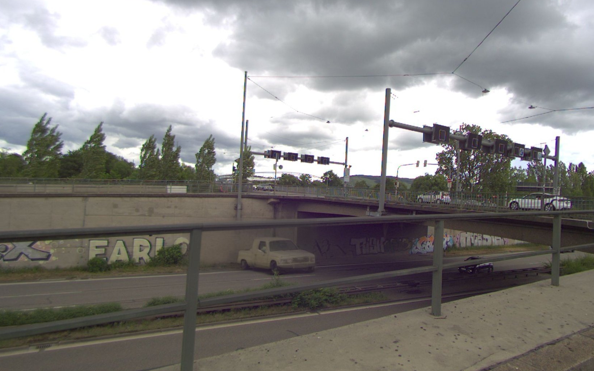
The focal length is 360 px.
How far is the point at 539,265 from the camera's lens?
120ft

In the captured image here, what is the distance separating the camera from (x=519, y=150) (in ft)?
110

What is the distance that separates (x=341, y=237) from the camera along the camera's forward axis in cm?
4164

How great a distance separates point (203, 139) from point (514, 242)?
180 ft

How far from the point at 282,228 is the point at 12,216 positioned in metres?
22.8

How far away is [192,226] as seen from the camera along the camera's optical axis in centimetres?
3331

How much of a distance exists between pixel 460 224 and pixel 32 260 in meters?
30.8

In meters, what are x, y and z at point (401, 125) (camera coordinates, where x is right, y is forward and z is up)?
(7.62, 25.94, 4.22)

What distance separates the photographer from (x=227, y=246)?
34911 millimetres

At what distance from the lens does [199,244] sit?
110 feet

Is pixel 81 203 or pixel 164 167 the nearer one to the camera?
pixel 81 203

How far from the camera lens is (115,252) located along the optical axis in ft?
98.9

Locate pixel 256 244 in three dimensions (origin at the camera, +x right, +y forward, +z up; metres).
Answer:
(-4.14, 36.49, -5.82)

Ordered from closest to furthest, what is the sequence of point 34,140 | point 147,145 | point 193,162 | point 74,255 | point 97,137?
point 74,255 < point 34,140 < point 97,137 < point 147,145 < point 193,162

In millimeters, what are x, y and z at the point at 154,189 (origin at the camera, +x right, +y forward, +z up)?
(-15078, 37697, -416)

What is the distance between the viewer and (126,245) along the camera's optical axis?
3057cm

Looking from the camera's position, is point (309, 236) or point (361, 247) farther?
point (361, 247)

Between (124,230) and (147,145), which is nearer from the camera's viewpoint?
(124,230)

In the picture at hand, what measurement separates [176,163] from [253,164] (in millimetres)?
10488

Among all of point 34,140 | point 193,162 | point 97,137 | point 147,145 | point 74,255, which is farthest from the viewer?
point 193,162

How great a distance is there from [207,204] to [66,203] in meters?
11.2

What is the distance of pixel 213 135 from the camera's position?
1814 inches

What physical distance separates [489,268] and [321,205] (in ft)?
54.7
